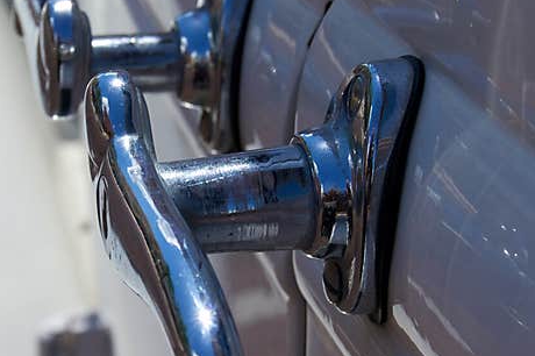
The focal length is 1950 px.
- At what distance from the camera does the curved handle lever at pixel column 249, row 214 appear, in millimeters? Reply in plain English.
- Looking through the camera, the curved handle lever at pixel column 249, row 214 is about 473 millimeters away.
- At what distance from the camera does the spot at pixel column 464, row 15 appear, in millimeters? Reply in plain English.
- Looking through the camera, the spot at pixel column 464, row 15 is about 426 millimeters away.
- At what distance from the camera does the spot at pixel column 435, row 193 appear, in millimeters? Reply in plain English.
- Looking through the camera, the spot at pixel column 435, row 193 is about 428 millimeters away.
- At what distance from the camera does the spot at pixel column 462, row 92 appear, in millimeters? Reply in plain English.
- Looking through the camera, the spot at pixel column 462, row 92 is about 431 millimeters away.
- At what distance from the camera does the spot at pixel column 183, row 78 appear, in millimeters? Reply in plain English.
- Looking through the camera, the spot at pixel column 183, row 78 is about 601 millimeters away.
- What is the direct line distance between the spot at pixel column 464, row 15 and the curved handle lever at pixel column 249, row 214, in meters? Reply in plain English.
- The straight-line distance between the spot at pixel column 464, row 15 and the curved handle lever at pixel column 249, row 214 is 0.078 meters.
